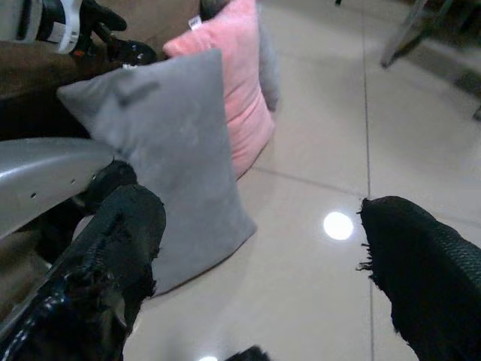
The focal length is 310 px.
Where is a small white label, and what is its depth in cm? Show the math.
Pixel: (55, 37)
Endpoints: (53, 42), (60, 23)
Size in pixels = √((60 - 53)² + (42 - 23)²) = 20 px
Real size ≈ 2.4 cm
Depth = focal length · real size / size in pixels = 310 · 2.4 / 20 = 37.2 cm
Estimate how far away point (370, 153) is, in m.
0.88
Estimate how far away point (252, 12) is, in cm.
65.8
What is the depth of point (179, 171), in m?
0.50
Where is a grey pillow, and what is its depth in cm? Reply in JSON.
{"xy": [159, 112], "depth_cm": 45.3}
